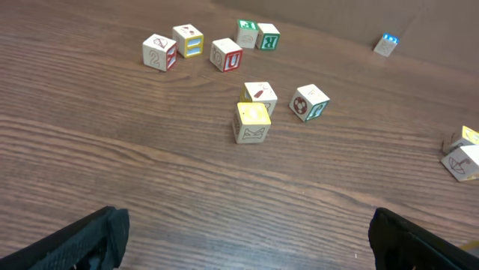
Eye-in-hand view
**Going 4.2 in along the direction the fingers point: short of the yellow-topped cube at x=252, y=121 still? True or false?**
true

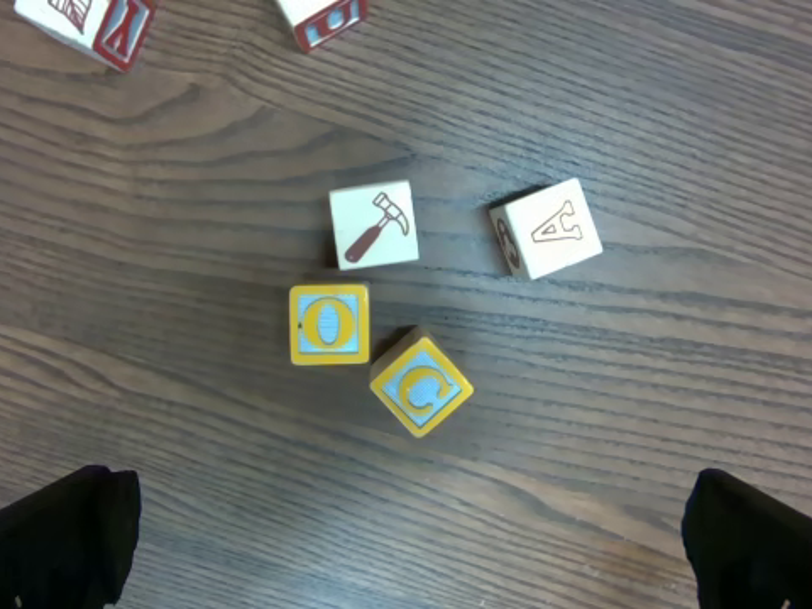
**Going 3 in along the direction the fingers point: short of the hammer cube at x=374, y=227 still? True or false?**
true

